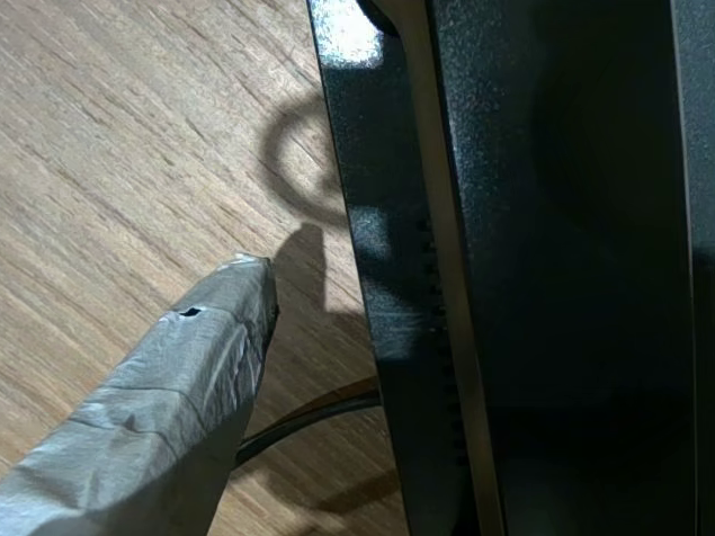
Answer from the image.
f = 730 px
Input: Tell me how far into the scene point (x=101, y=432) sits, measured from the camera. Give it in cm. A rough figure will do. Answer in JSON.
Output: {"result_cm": 8}
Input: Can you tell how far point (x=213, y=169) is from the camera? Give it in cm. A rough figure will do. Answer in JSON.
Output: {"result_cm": 19}
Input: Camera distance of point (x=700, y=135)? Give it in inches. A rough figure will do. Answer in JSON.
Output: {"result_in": 5}
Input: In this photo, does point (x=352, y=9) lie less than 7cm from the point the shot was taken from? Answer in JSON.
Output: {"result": false}
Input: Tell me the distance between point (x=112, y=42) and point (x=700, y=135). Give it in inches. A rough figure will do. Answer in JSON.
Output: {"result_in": 5}
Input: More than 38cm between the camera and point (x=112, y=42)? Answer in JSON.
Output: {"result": false}
